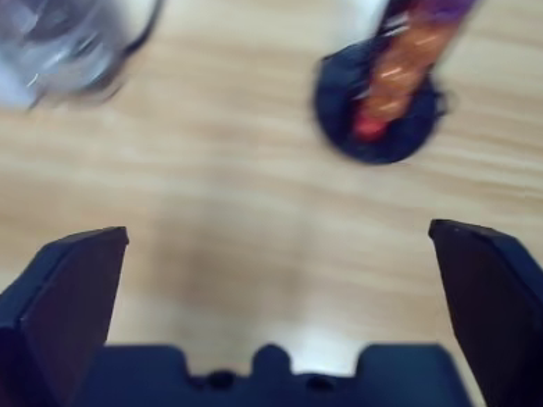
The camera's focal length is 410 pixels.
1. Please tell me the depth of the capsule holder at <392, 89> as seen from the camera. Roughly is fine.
Somewhere near 27 cm.
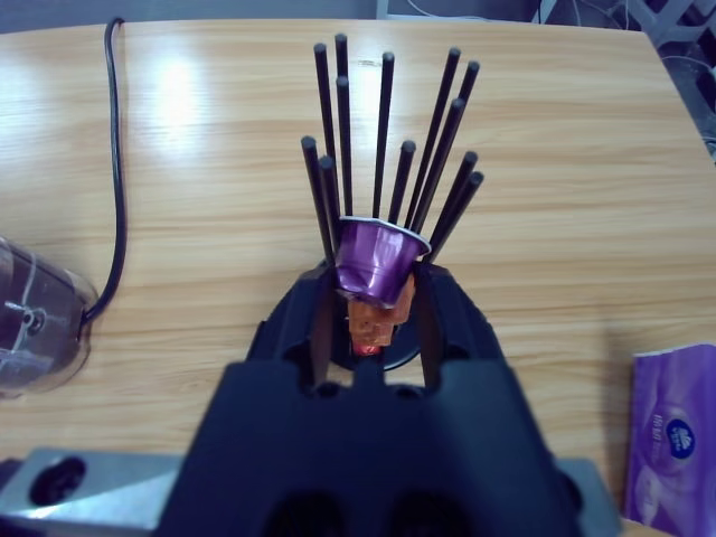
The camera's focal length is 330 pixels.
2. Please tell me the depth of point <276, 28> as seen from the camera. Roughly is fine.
Somewhere near 38 cm.
